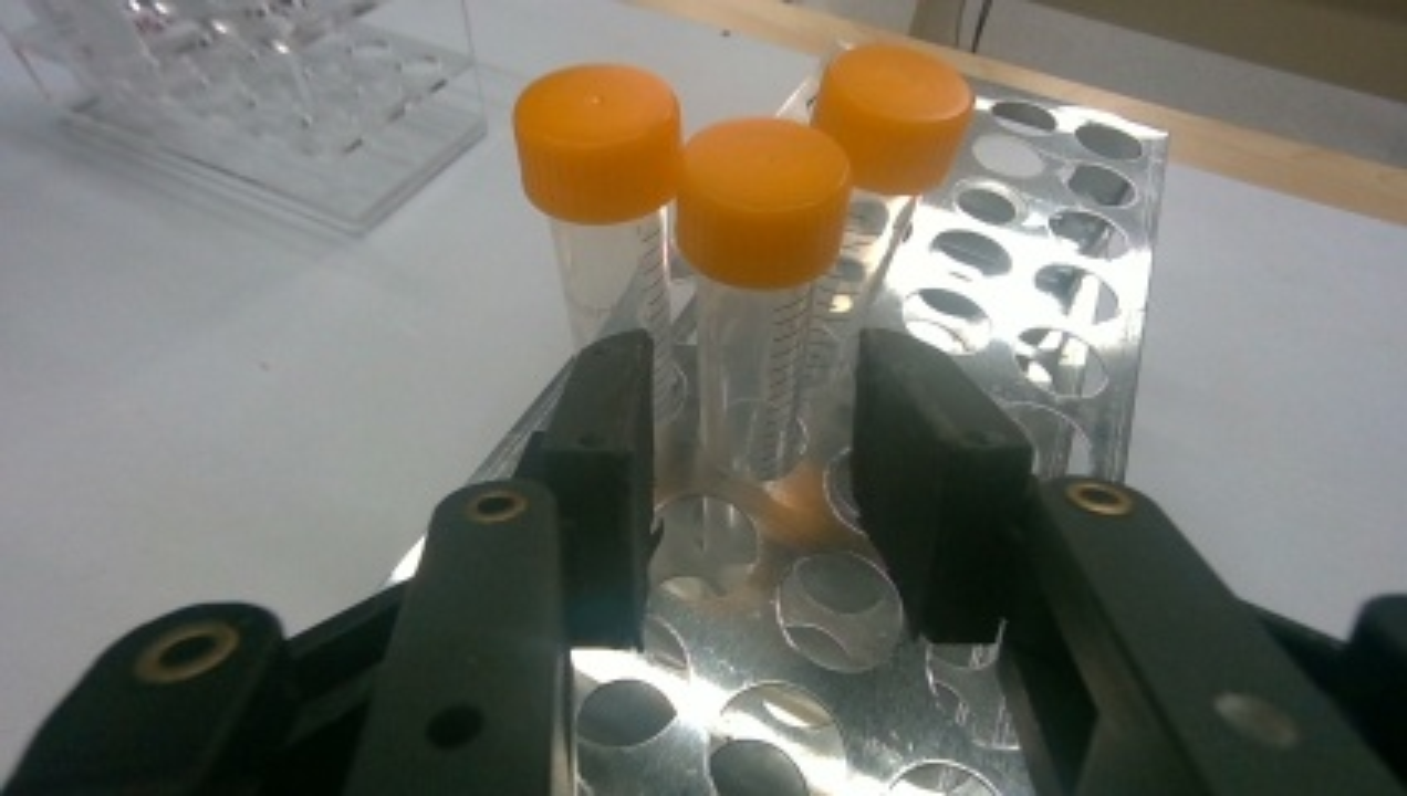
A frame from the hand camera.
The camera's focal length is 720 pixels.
- The orange cap located at (x=592, y=111) — how wide is it in reality? Tell me briefly.
- The real width of the orange cap located at (x=592, y=111) is roughly 1.9 centimetres.
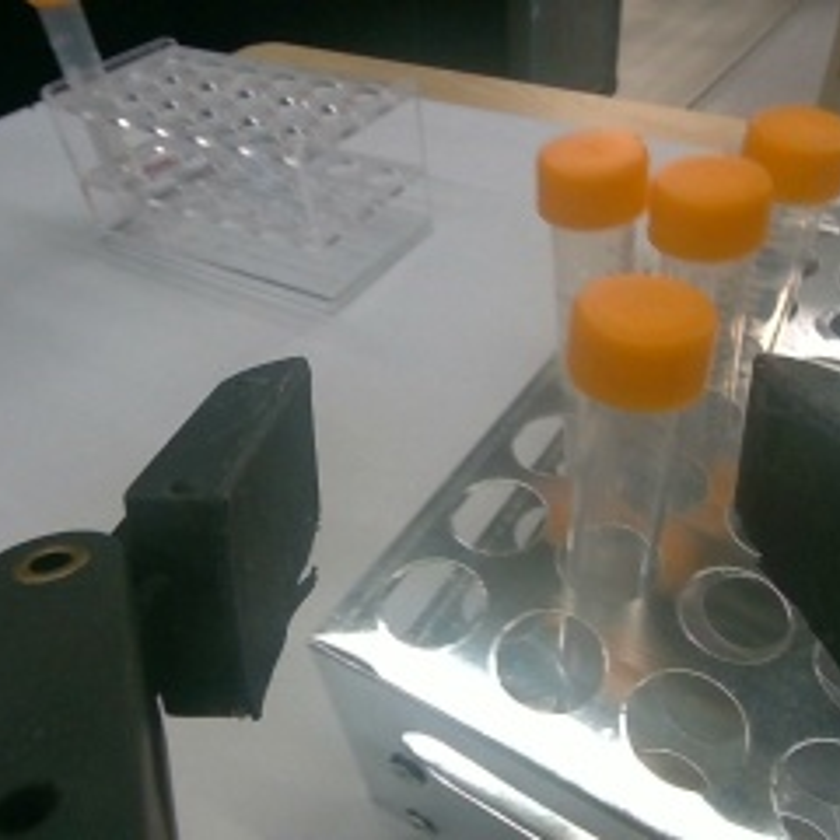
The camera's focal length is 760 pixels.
- The cap located at (x=708, y=187) — how wide is it in reality? Tell me briefly.
- The real width of the cap located at (x=708, y=187) is roughly 2.0 centimetres.
